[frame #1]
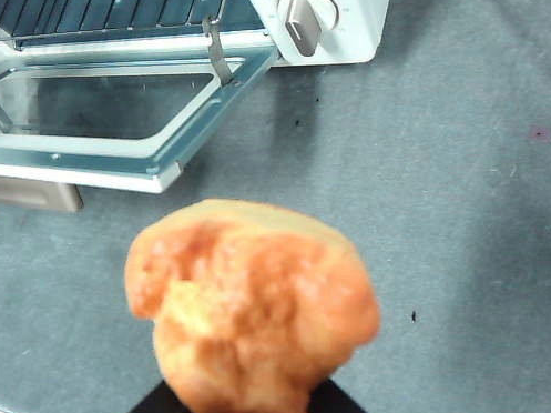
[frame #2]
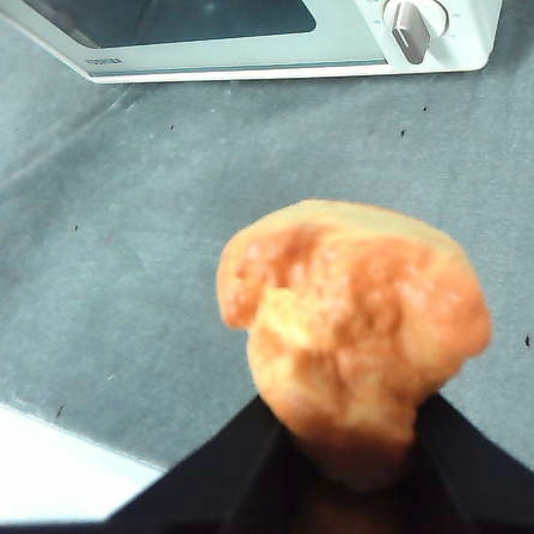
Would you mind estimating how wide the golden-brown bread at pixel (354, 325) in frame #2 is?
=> 1.7 inches
